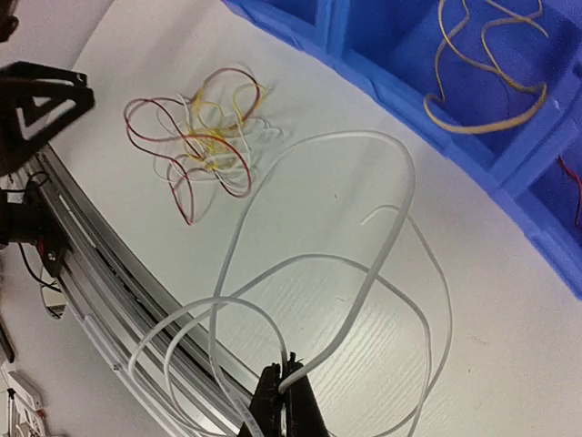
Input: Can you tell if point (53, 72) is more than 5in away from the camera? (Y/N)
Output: Y
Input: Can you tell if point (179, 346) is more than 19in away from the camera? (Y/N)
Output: N
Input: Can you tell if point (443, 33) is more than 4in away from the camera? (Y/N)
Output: Y
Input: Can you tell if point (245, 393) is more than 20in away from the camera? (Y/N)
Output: N
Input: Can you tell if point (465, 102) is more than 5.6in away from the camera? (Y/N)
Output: Y
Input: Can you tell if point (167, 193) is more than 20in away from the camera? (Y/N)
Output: N
